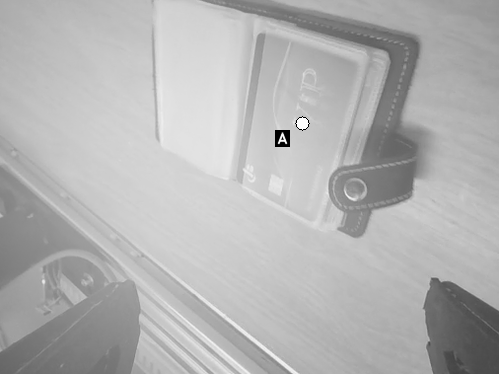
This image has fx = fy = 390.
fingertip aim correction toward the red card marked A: right 0.9 cm and up 0.8 cm
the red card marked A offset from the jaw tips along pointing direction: 10.7 cm
